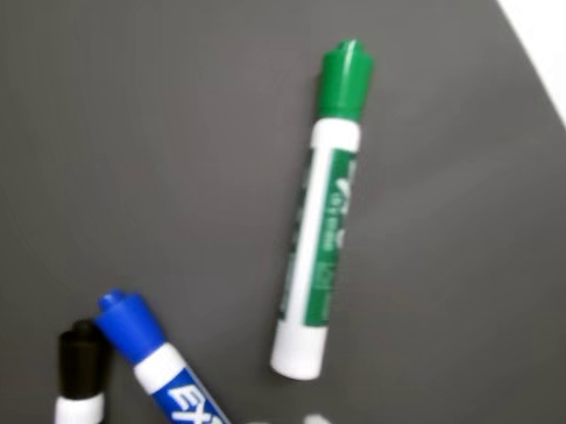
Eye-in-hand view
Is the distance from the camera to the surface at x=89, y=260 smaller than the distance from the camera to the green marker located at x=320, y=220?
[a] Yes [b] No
[b]

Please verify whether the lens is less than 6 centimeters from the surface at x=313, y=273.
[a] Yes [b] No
[b]

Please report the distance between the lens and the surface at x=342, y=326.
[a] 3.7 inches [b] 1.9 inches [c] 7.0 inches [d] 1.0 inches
[c]

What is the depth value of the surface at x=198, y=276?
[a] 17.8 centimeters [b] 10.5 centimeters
[a]

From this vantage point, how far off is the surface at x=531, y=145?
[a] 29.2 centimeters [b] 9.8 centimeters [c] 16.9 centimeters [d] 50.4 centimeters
[c]

